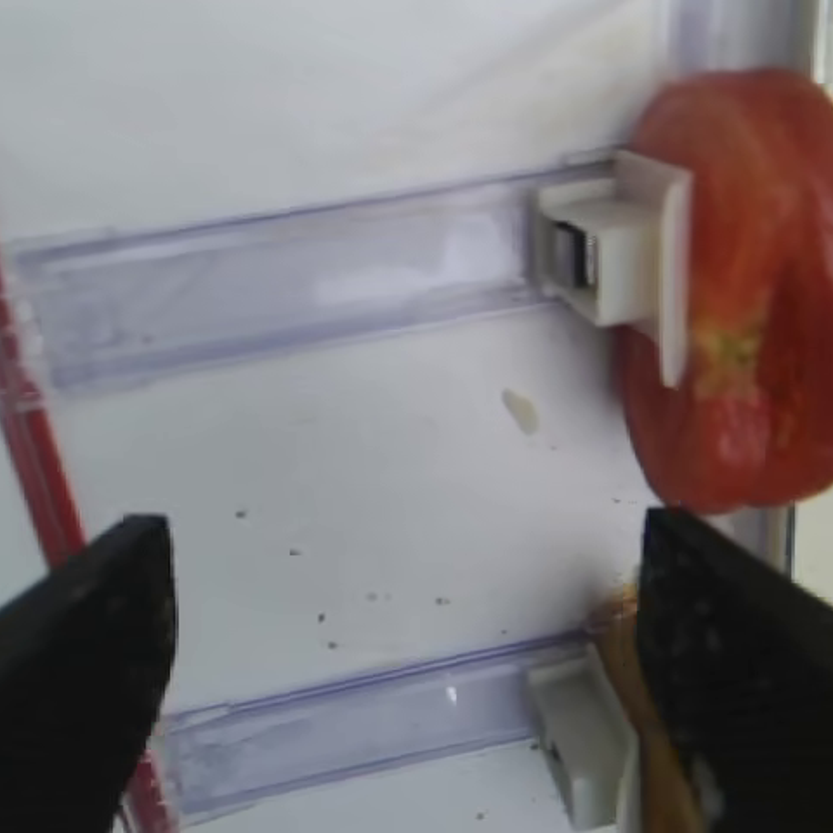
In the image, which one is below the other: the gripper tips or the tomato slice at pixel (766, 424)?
the gripper tips
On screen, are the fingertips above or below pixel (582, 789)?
above
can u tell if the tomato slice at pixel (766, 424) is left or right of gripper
right
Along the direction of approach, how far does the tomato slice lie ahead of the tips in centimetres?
5 centimetres
